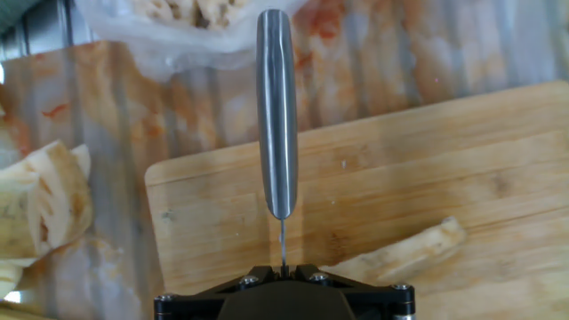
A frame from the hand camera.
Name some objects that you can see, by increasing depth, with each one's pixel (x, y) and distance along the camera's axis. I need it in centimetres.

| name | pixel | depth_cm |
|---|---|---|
| clear plastic bag | [160, 50] | 30.3 |
| wooden cutting board | [498, 163] | 30.4 |

